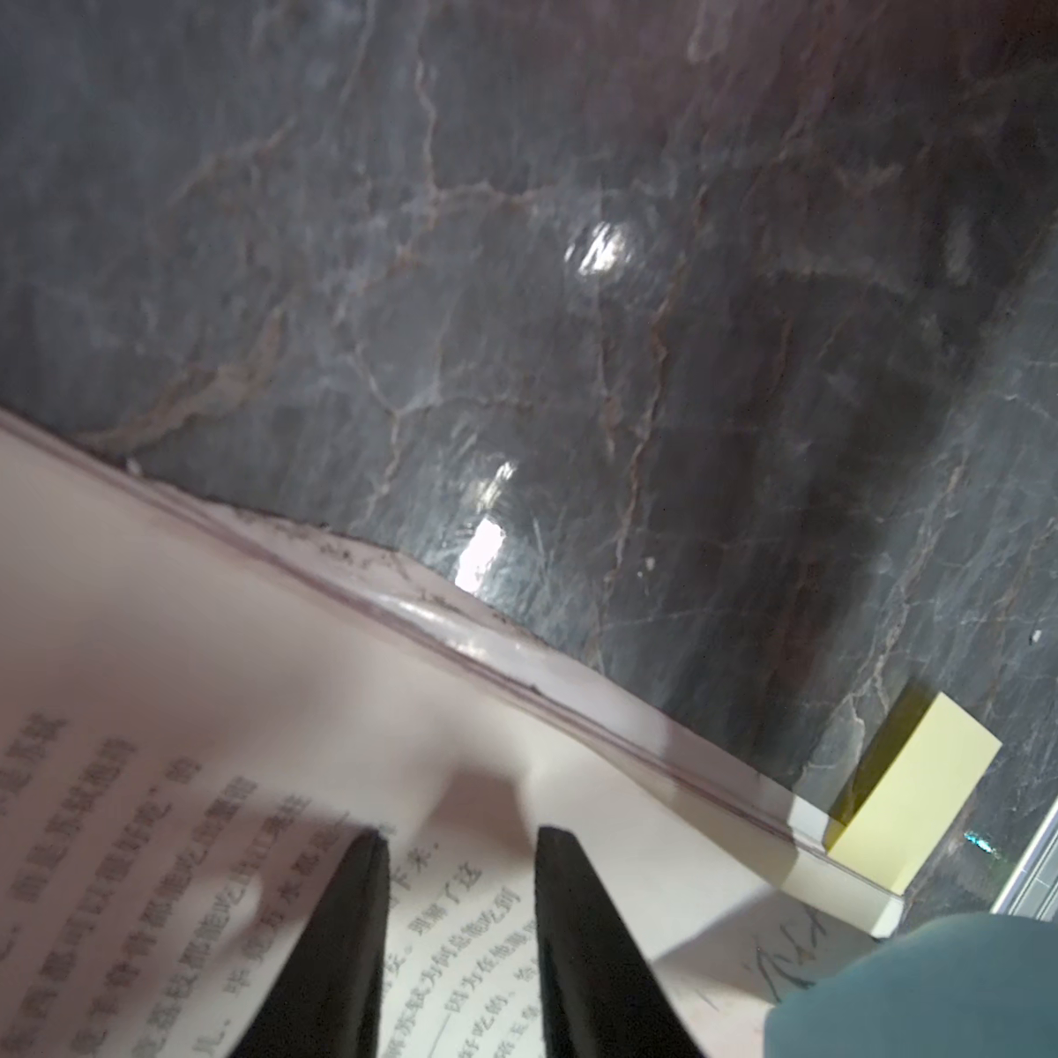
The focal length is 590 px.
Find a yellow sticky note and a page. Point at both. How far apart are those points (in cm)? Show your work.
Yellow sticky note: pixel (930, 755), depth ~ 16.2 cm
Page: pixel (13, 755), depth ~ 6.9 cm
Offset in the image plane ~ 18.4 cm
Depth offset = 16.2 - 6.9 = 9.3 cm
Distance = sqrt(offset in the image plane**2 + depth offset**2) = sqrt(18.4**2 + 9.3**2) = 20.6 cm
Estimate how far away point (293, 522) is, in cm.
7.8
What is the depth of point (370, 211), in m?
0.071
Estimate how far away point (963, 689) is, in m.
0.161
